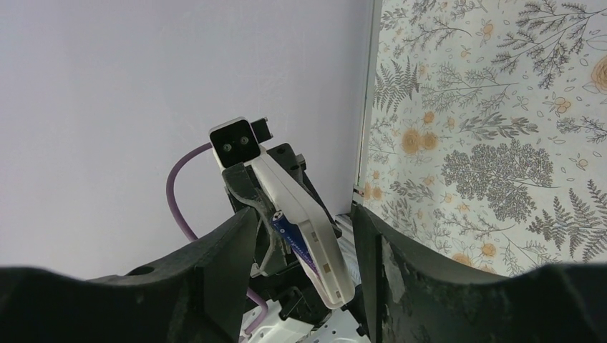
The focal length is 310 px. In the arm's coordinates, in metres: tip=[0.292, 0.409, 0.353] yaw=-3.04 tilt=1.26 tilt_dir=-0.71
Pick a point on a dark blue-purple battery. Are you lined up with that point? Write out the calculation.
Dark blue-purple battery: pixel (287, 229)
Where the gripper would land if lowered straight down: (304, 212)
Offset right in the picture ≈ 0.003 m
Offset up in the picture ≈ -0.005 m
Picture right, in the arm's axes = (cos(yaw), sin(yaw)) = (cos(-3.04), sin(-3.04)) = (-0.995, -0.101)
Picture up, in the arm's axes = (-sin(yaw), cos(yaw)) = (0.101, -0.995)
Move = offset right × picture right + offset up × picture up = 0.003 × (-0.995, -0.101) + (-0.005) × (0.101, -0.995) = (-0.003, 0.005) m
Target = tip + move = (0.292, 0.409) + (-0.003, 0.005) = (0.289, 0.414) m
Length of the move = √((-0.003)² + 0.005²) = 0.006 m
Lined up (within 0.02 m)? 0.006 < 0.02, so yes
